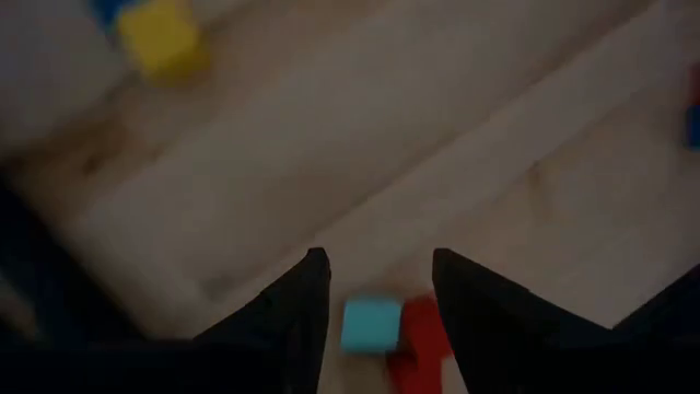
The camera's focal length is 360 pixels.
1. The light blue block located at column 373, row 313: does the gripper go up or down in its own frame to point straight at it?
down
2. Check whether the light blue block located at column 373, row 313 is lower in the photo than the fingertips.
yes
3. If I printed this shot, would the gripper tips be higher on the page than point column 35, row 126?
no
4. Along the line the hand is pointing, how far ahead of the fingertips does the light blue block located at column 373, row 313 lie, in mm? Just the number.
87
